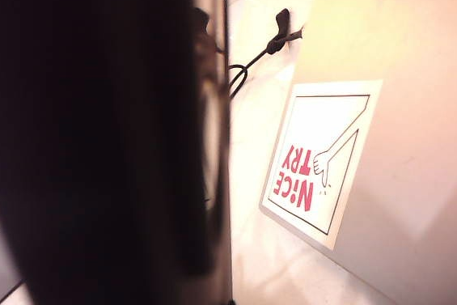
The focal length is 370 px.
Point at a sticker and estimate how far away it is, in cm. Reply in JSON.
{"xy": [323, 131], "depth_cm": 22.0}
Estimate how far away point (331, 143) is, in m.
0.211
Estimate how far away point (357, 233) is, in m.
0.178
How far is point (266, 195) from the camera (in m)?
0.271
